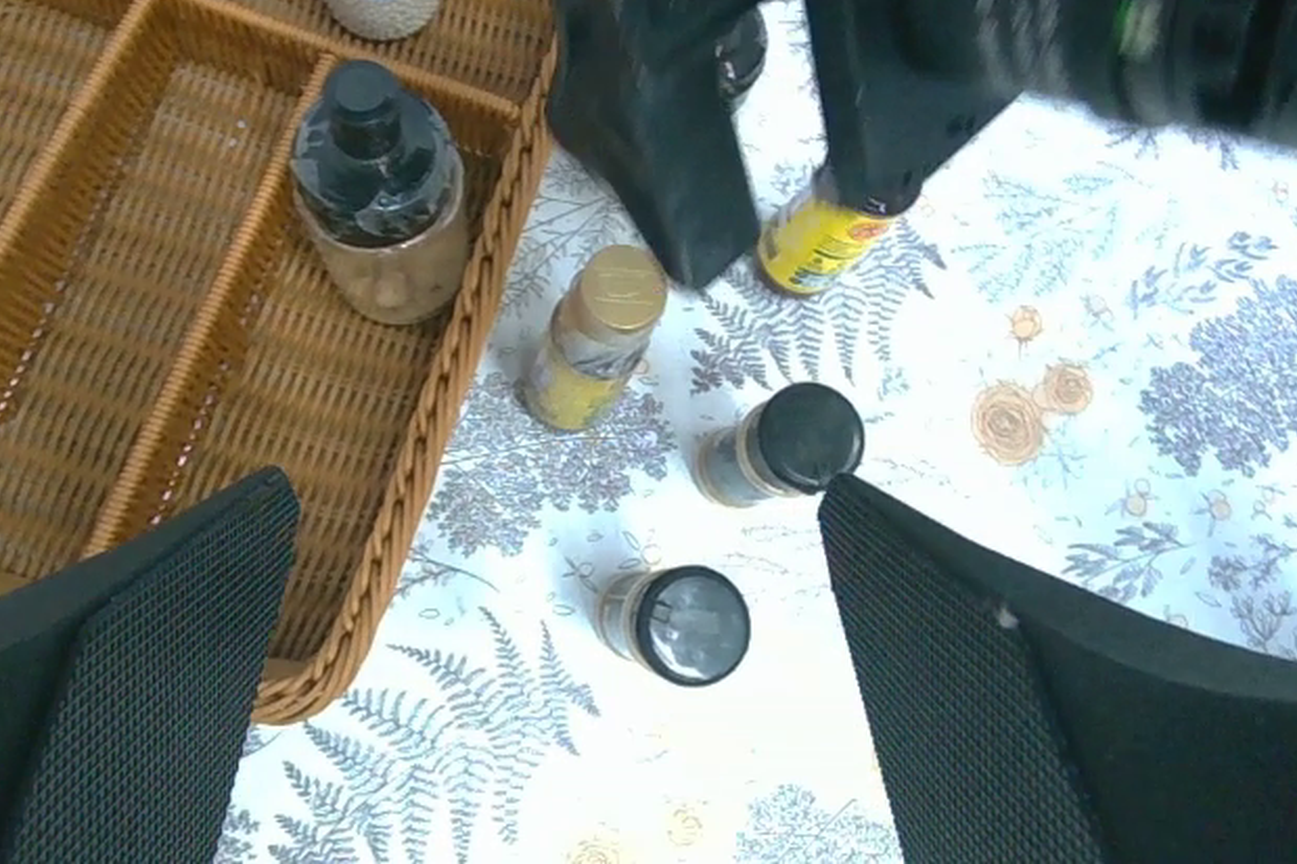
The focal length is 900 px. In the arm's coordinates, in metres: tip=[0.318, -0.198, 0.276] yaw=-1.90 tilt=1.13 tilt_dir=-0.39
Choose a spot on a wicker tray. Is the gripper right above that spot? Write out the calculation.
Wicker tray: pixel (24, 331)
Going straight down, the gripper lands at: (486, 562)
Error right in the image ≈ -0.203 m
Error up in the image ≈ 0.092 m
Image right, in the arm's axes = (cos(yaw), sin(yaw)) = (cos(-1.90), sin(-1.90)) = (-0.323, -0.946)
Image up, in the arm's axes = (-sin(yaw), cos(yaw)) = (0.946, -0.323)
Move = error right · image right + error up · image up = -0.203 · (-0.323, -0.946) + 0.092 · (0.946, -0.323) = (0.153, 0.162) m
Goal = tip + move = (0.318, -0.198) + (0.153, 0.162) = (0.471, -0.036) m
Length of the move = √(0.153² + 0.162²) = 0.223 m
Lined up (within 0.02 m)? 0.223 ≥ 0.02, so no
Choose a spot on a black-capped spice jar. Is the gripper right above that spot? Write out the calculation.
Black-capped spice jar: pixel (781, 455)
Going straight down, the gripper lands at: (486, 562)
Error right in the image ≈ 0.102 m
Error up in the image ≈ 0.035 m
Image right, in the arm's axes = (cos(yaw), sin(yaw)) = (cos(-1.90), sin(-1.90)) = (-0.323, -0.946)
Image up, in the arm's axes = (-sin(yaw), cos(yaw)) = (0.946, -0.323)
Move = error right · image right + error up · image up = 0.102 · (-0.323, -0.946) + 0.035 · (0.946, -0.323) = (0.000, -0.108) m
Goal = tip + move = (0.318, -0.198) + (0.000, -0.108) = (0.318, -0.306) m
Length of the move = √(0.000² + (-0.108)²) = 0.108 m
Lined up (within 0.02 m)? 0.108 ≥ 0.02, so no
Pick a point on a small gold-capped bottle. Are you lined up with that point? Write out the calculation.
Small gold-capped bottle: pixel (616, 300)
Going straight down, the gripper lands at: (486, 562)
Error right in the image ≈ 0.031 m
Error up in the image ≈ 0.073 m
Image right, in the arm's axes = (cos(yaw), sin(yaw)) = (cos(-1.90), sin(-1.90)) = (-0.323, -0.946)
Image up, in the arm's axes = (-sin(yaw), cos(yaw)) = (0.946, -0.323)
Move = error right · image right + error up · image up = 0.031 · (-0.323, -0.946) + 0.073 · (0.946, -0.323) = (0.059, -0.053) m
Goal = tip + move = (0.318, -0.198) + (0.059, -0.053) = (0.377, -0.251) m
Length of the move = √(0.059² + (-0.053)²) = 0.079 m
Lined up (within 0.02 m)? 0.079 ≥ 0.02, so no
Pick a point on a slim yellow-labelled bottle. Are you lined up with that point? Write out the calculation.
Slim yellow-labelled bottle: pixel (818, 235)
Going straight down, the gripper lands at: (486, 562)
Error right in the image ≈ 0.136 m
Error up in the image ≈ 0.136 m
Image right, in the arm's axes = (cos(yaw), sin(yaw)) = (cos(-1.90), sin(-1.90)) = (-0.323, -0.946)
Image up, in the arm's axes = (-sin(yaw), cos(yaw)) = (0.946, -0.323)
Move = error right · image right + error up · image up = 0.136 · (-0.323, -0.946) + 0.136 · (0.946, -0.323) = (0.085, -0.173) m
Goal = tip + move = (0.318, -0.198) + (0.085, -0.173) = (0.403, -0.371) m
Length of the move = √(0.085² + (-0.173)²) = 0.193 m
Lined up (within 0.02 m)? 0.193 ≥ 0.02, so no
